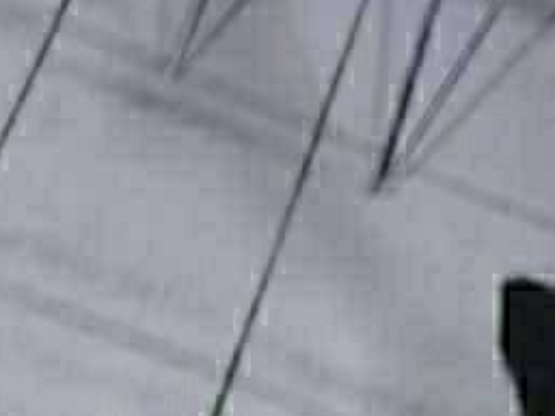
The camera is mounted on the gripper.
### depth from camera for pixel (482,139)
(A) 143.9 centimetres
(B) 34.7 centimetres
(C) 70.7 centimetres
(A) 143.9 centimetres

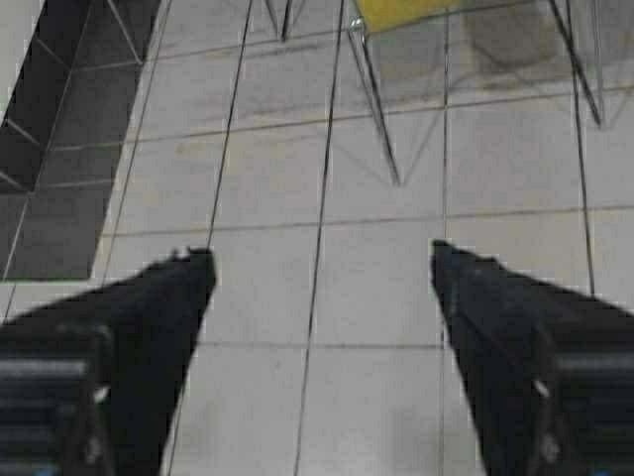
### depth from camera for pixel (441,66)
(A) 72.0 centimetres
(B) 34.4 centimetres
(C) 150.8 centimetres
(C) 150.8 centimetres

